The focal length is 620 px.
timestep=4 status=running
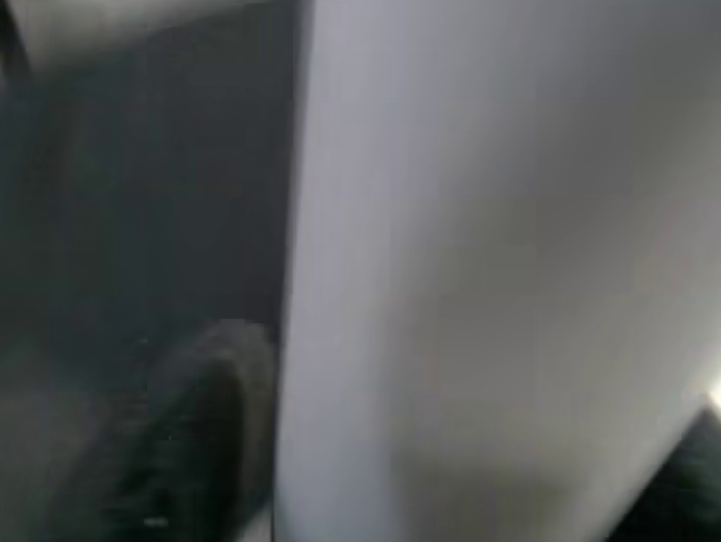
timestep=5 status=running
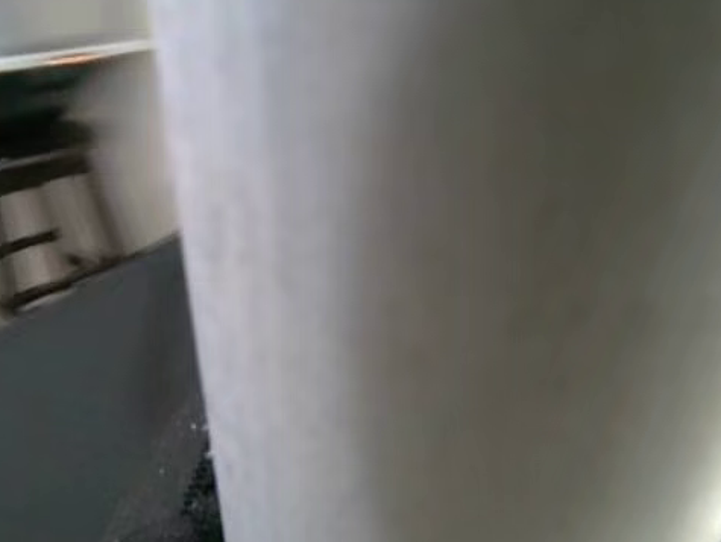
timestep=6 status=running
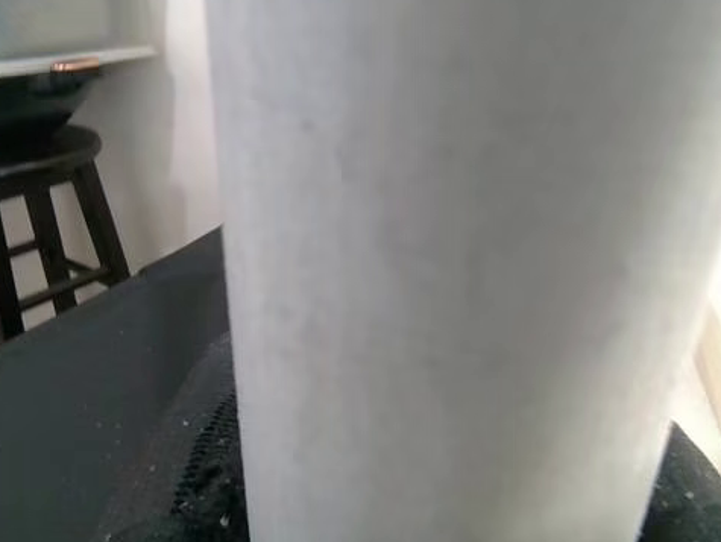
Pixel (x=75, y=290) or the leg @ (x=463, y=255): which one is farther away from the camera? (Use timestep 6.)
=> Pixel (x=75, y=290), I'd say.
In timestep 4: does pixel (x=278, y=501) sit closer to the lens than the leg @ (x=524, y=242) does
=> No.
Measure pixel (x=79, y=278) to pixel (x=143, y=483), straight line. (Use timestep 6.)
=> ~996 mm
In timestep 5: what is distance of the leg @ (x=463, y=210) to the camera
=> Roughly 45 mm.
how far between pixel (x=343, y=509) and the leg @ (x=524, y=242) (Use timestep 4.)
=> Close to 32 mm.
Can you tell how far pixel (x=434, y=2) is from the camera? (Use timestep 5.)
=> 40 mm from the camera.
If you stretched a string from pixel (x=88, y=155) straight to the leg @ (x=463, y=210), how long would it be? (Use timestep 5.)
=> They're about 971 mm apart.
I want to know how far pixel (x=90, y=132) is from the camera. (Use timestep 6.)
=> It's roughly 876 mm from the lens.
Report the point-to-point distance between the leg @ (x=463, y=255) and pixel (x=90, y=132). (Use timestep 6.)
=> I'd say 942 mm.
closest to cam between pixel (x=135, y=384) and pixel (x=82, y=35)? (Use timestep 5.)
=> Pixel (x=135, y=384) sits closer.
